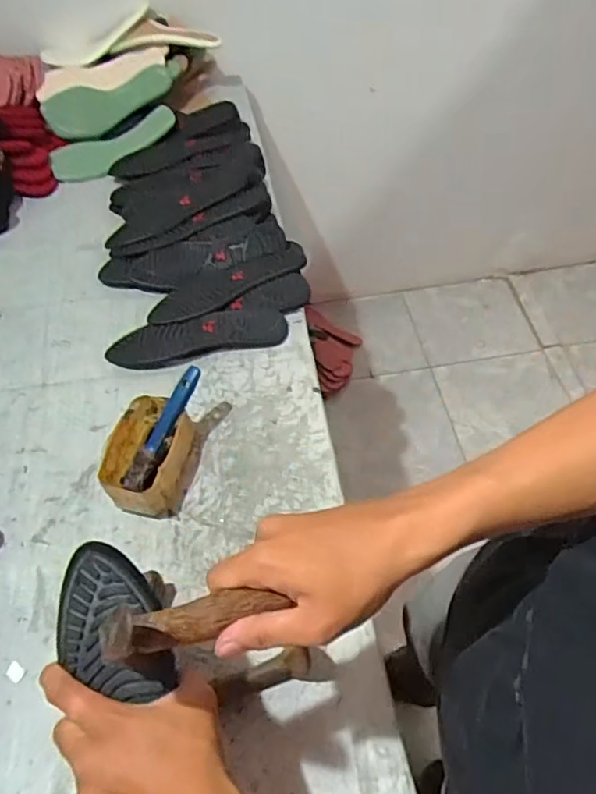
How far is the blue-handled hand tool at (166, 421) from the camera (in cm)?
68.8
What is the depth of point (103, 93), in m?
1.06
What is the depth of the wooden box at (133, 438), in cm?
69.3
